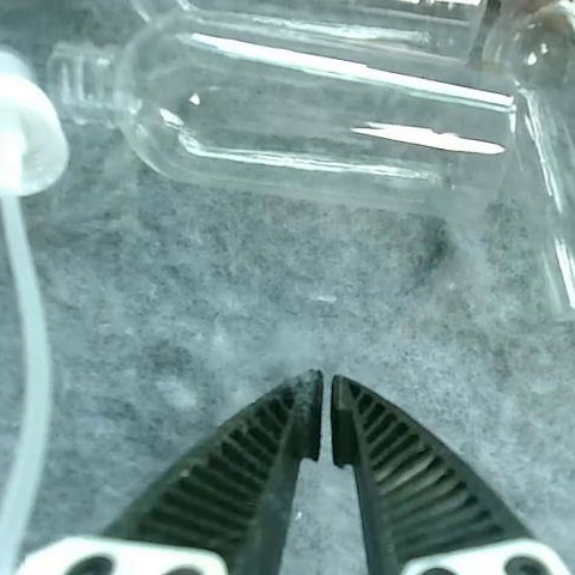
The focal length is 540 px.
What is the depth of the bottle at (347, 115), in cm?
16.2
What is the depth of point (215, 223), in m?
0.151
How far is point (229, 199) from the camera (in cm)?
15.4
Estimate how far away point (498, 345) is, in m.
0.161
